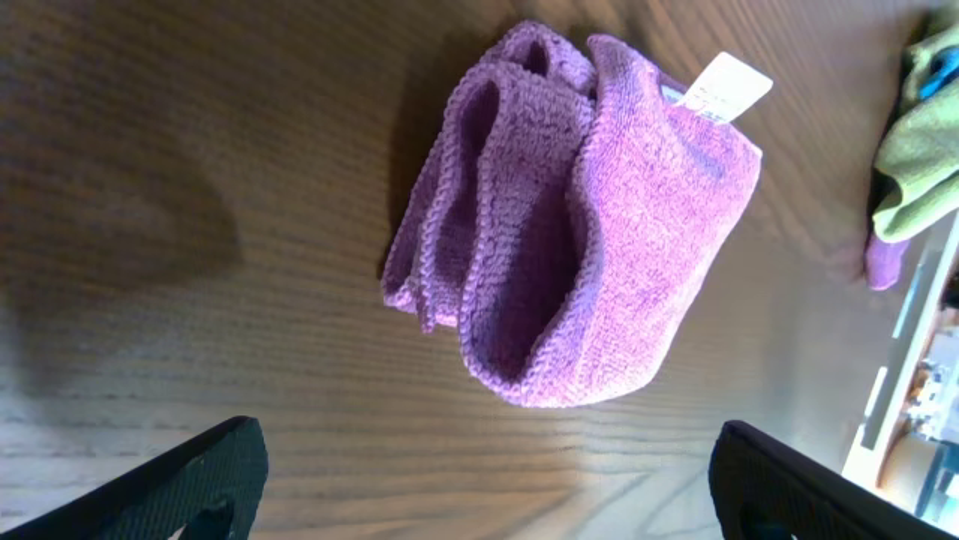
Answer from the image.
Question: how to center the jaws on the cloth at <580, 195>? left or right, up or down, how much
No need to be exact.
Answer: Right: 0.03 meters, up: 0.03 meters.

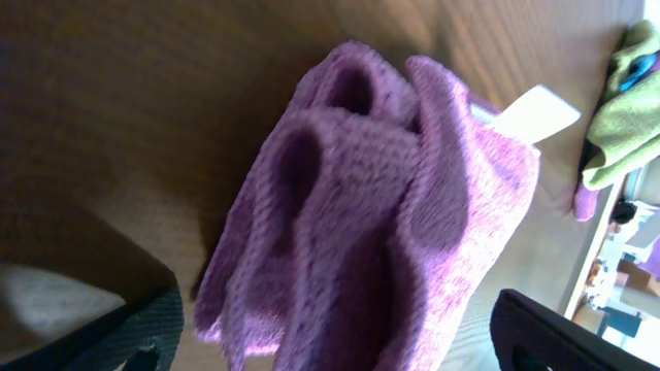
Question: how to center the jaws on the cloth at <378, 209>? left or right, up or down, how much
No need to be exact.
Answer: Right: 0.01 meters, up: 0.03 meters.

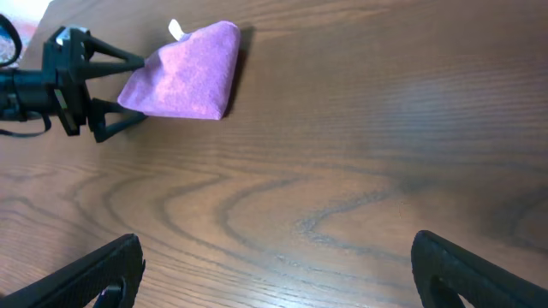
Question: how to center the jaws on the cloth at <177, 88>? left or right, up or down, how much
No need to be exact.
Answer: Left: 0.11 meters, up: 0.00 meters.

